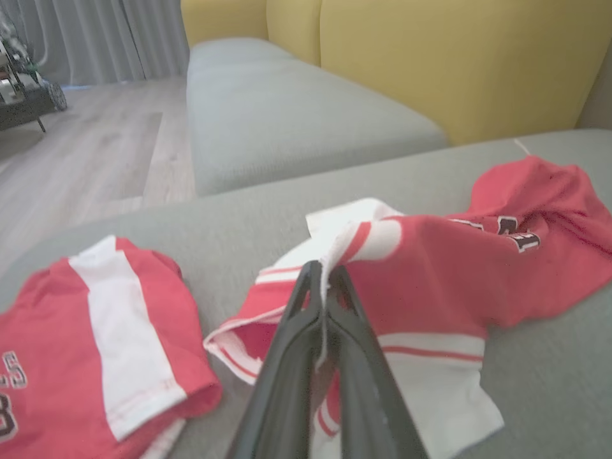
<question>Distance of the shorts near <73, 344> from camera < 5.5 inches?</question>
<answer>nope</answer>
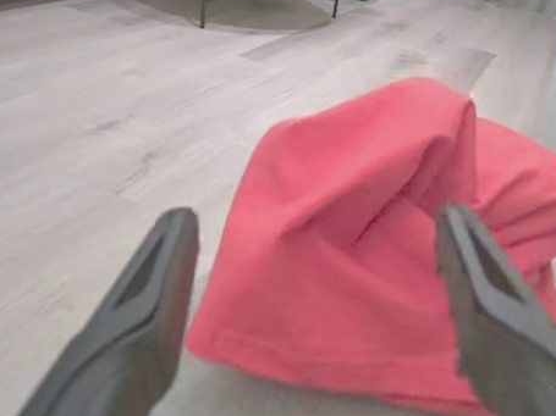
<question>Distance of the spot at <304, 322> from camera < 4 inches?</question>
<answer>nope</answer>
